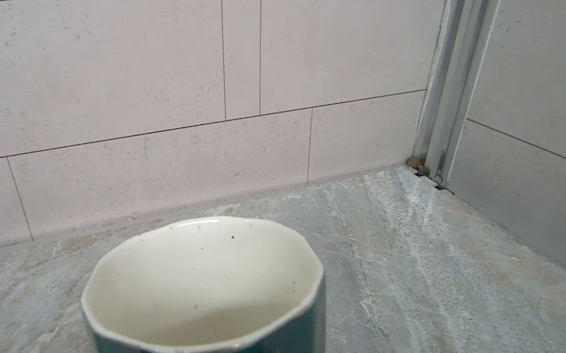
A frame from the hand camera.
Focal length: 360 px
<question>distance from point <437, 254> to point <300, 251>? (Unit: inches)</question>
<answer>8.9 inches</answer>
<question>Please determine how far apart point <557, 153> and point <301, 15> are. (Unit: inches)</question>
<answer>I'd say 10.2 inches.</answer>
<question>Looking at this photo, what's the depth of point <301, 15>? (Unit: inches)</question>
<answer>Roughly 14.2 inches.</answer>
